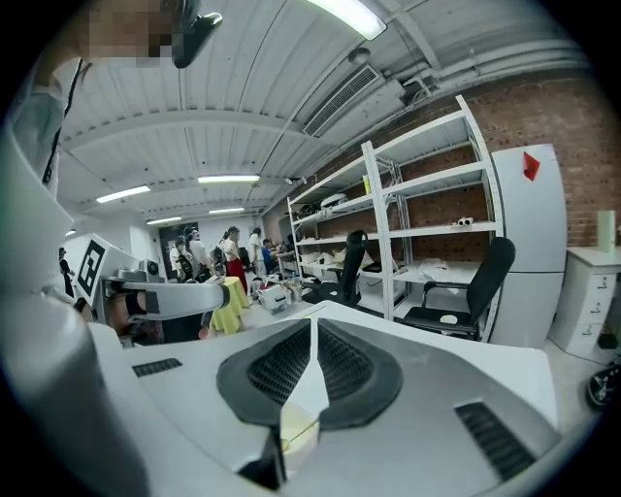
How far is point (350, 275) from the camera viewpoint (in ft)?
4.38

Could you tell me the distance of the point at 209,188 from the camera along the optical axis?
3.46 m

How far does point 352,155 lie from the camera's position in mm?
2237

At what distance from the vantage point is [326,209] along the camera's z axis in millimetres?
2014

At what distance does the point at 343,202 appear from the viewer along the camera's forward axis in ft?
6.78

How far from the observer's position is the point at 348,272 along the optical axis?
1.30m

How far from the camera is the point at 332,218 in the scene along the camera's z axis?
9.561 ft

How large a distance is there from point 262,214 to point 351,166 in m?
4.93

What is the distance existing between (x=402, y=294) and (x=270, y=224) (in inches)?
211.85

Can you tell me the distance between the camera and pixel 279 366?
6.8 cm

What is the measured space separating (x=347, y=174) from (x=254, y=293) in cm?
270.4

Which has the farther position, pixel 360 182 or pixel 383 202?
pixel 360 182

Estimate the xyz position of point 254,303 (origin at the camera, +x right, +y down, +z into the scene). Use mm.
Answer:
(-1137, 1126, 2689)

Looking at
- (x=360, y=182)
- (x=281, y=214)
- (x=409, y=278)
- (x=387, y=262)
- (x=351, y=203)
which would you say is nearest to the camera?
(x=409, y=278)

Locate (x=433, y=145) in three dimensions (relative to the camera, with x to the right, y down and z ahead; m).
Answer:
(1.249, -1.048, 1.068)

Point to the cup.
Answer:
(301,433)

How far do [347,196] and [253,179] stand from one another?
1.95 metres

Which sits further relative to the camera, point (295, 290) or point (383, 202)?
point (295, 290)
